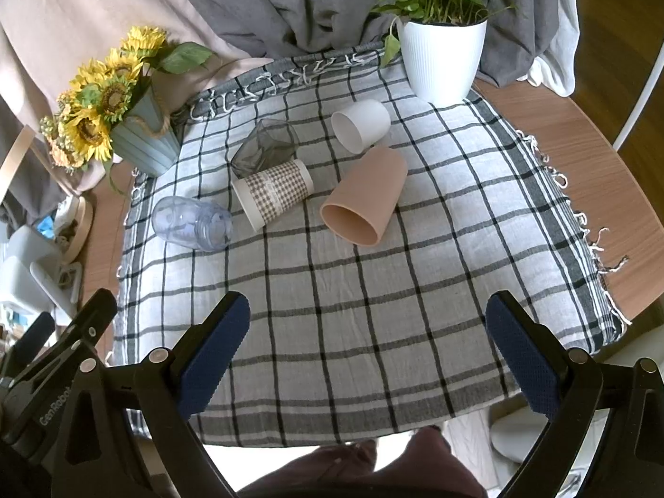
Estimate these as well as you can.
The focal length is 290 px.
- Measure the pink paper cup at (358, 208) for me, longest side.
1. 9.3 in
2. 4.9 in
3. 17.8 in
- 2.
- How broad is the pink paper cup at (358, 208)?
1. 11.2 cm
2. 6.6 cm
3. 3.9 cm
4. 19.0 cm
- 2.
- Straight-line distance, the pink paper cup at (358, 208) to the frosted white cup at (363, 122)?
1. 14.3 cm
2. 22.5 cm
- 1.
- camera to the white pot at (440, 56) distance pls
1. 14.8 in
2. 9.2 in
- 1.
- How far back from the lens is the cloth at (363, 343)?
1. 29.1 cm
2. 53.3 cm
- 1.
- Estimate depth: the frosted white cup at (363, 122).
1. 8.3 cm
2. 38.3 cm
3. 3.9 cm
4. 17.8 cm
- 2.
